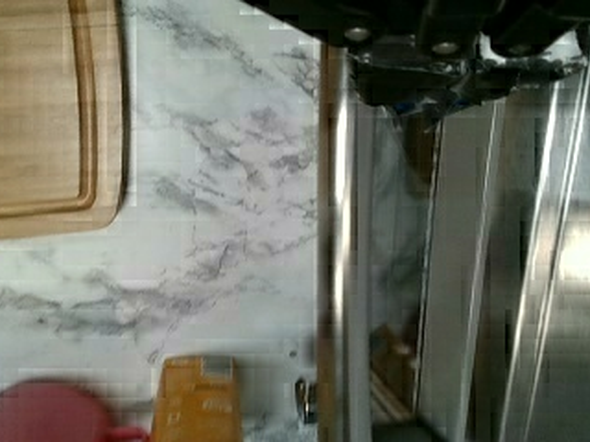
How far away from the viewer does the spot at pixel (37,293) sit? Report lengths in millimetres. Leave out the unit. 403
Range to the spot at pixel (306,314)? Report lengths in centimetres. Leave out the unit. 44.0
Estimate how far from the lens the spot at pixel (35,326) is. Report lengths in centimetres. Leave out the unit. 41.1
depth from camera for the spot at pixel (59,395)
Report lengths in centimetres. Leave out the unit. 41.4
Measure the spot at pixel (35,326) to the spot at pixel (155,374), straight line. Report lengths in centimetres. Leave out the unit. 9.2
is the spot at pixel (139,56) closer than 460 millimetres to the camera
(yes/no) yes
